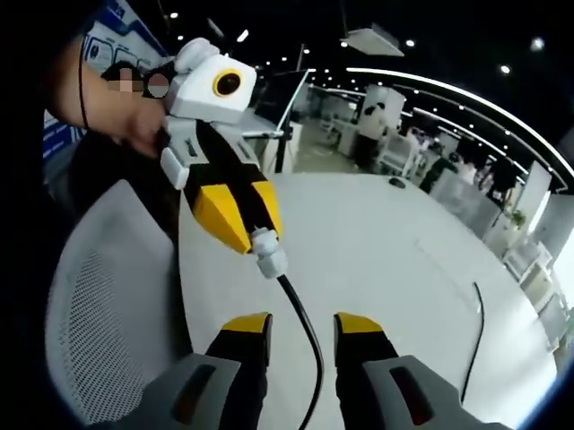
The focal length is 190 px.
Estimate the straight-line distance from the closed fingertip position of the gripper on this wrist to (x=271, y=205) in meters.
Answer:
0.078

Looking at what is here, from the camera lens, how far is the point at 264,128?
56.0 cm

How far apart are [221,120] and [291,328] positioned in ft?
0.897

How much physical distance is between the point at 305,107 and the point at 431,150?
3.580m

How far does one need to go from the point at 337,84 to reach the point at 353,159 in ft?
9.481

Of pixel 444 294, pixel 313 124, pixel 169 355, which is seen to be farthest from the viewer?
pixel 313 124

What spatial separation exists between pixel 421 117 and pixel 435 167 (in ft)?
4.015

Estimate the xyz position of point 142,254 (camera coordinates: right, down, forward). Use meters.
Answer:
(-0.237, 0.051, 0.220)

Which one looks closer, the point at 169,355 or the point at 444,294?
the point at 169,355

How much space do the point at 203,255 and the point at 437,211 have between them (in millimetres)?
985

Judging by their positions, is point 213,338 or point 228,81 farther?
point 213,338

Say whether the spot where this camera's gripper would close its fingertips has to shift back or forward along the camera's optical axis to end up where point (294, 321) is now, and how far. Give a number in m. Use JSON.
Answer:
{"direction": "forward", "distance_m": 0.125}

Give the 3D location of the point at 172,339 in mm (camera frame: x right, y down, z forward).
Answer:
(-168, 161, 181)

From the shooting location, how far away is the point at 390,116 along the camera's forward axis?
3.782 m

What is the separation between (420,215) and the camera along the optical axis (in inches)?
25.76

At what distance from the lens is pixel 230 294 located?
0.867 ft

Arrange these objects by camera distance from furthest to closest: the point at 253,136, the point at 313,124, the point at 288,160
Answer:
the point at 313,124 > the point at 288,160 > the point at 253,136

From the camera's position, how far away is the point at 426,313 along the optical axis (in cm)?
28.3

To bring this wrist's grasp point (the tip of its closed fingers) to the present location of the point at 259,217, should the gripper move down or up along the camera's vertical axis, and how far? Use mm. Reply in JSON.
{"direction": "up", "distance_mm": 65}

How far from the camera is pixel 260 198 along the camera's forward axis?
0.133m

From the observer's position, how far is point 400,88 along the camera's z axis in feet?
11.328

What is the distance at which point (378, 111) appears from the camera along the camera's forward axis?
2.778 m

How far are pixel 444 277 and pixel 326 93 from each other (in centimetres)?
558.9

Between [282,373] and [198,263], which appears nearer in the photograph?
[282,373]

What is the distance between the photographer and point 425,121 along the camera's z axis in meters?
2.483

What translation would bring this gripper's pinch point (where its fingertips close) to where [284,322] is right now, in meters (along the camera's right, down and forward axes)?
(-0.019, 0.082, 0.121)

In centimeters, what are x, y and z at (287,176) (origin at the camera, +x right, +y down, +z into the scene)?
(-2.7, -15.9, 65.2)
